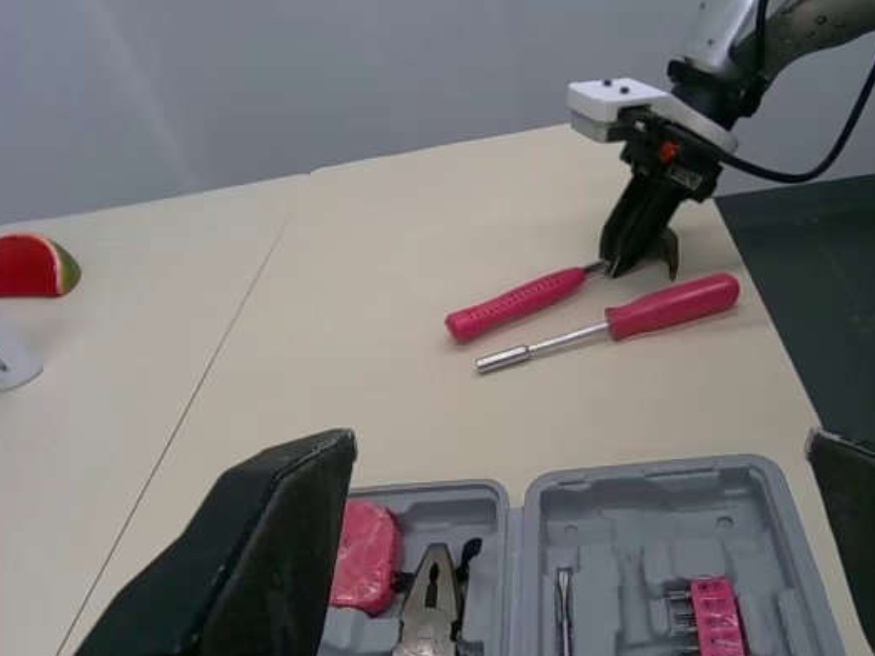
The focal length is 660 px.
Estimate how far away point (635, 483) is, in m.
0.312
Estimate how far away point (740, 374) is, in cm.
38.3
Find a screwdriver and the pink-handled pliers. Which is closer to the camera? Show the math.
Screwdriver: at (682, 302), depth ~ 41.3 cm
Pink-handled pliers: at (429, 620), depth ~ 28.3 cm
Comparison: 28.3 < 41.3
Answer: pink-handled pliers
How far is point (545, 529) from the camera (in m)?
0.308
